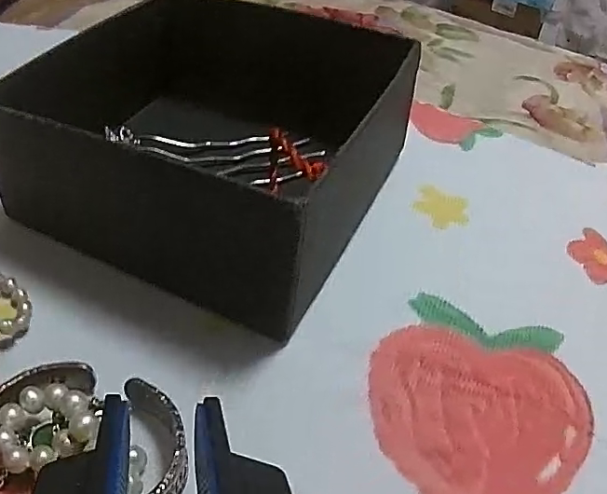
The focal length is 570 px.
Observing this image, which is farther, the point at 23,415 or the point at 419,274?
the point at 419,274

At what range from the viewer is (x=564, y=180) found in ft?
0.877

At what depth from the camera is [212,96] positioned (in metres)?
0.275

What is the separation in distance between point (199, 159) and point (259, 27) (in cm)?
6.9

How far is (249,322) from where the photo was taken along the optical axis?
17.9cm

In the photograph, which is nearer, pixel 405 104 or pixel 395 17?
pixel 405 104

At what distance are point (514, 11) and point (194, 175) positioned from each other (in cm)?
178.7

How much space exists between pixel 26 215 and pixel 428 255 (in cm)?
15.5

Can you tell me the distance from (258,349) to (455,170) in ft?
0.450

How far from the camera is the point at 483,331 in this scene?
192 mm

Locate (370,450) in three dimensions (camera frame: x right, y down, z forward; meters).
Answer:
(0.021, 0.057, 0.156)

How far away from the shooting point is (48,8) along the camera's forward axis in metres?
0.951

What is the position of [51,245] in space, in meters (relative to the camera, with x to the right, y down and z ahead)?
(-0.094, -0.001, 0.201)

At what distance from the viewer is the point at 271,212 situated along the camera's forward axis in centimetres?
14.5

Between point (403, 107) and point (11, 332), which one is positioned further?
point (403, 107)

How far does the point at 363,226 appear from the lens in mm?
225

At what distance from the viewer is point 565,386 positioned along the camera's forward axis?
17.8 cm
